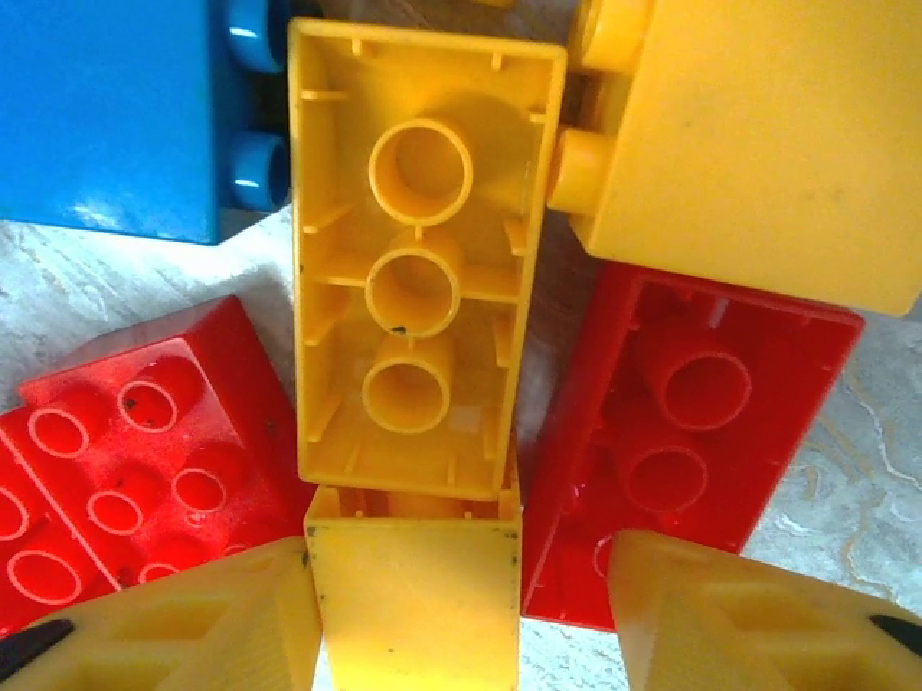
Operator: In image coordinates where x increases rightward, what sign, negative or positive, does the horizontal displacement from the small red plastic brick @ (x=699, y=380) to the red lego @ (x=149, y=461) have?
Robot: negative
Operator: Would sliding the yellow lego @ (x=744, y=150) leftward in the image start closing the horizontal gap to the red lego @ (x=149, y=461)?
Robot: yes
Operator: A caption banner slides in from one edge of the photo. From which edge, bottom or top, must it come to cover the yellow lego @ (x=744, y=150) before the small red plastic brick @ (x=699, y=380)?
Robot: top
